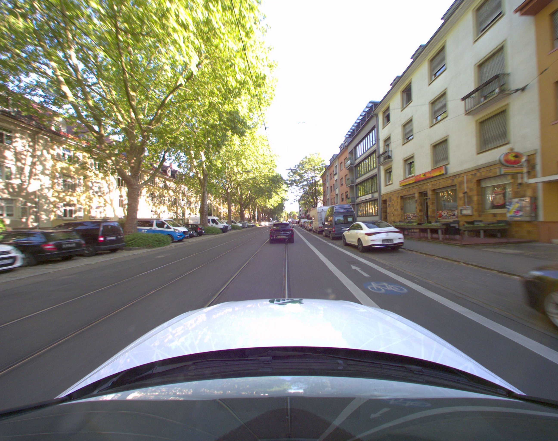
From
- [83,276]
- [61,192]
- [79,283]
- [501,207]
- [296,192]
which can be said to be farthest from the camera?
[296,192]

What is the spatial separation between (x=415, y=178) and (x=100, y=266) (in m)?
20.5

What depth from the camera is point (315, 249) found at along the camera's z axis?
35.2 feet

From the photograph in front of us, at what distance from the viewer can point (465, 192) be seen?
1235 cm

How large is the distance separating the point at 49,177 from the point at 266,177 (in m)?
28.7

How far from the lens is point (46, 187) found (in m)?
19.6

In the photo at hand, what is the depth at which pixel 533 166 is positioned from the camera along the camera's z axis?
9042 millimetres

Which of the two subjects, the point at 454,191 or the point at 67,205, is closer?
the point at 454,191

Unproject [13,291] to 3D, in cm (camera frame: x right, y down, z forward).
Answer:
(-674, 179, 523)

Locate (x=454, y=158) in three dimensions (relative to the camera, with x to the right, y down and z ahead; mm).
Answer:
(10868, -3801, 13218)

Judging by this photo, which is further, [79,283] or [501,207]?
[501,207]

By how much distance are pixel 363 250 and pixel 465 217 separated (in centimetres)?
772

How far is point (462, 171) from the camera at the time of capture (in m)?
12.6

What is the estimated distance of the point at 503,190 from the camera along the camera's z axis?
10.6 meters

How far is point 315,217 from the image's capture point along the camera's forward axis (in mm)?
23317

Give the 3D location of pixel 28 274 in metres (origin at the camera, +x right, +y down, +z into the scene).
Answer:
(-8.61, 1.86, 7.07)

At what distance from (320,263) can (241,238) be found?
41.0ft

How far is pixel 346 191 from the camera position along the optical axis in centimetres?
3643

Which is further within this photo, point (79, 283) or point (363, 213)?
point (363, 213)

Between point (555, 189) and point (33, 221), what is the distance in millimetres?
34626

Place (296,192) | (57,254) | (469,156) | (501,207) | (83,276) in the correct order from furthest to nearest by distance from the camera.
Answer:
(296,192) > (469,156) > (501,207) > (57,254) > (83,276)

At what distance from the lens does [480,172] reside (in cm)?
1144

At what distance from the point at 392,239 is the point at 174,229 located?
15.8m
